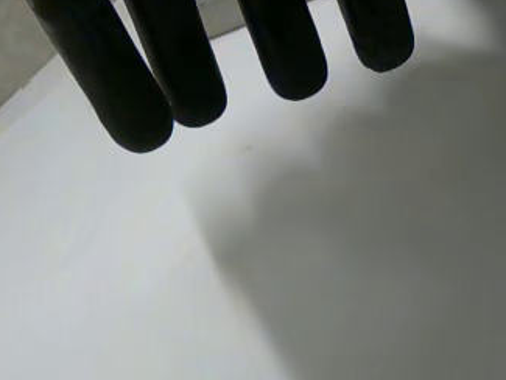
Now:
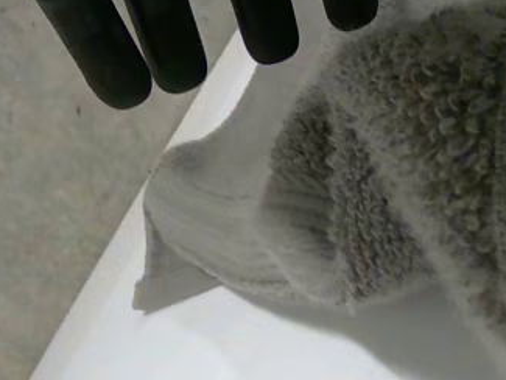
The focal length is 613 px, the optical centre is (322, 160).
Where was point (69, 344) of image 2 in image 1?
[35, 94]
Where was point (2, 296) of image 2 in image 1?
out of view
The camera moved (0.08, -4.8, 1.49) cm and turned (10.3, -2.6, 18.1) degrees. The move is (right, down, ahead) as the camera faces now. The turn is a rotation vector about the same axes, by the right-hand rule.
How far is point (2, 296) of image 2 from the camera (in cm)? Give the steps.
Same point in image 1: out of view, so can't triangulate
Depth ≈ 62.9 cm
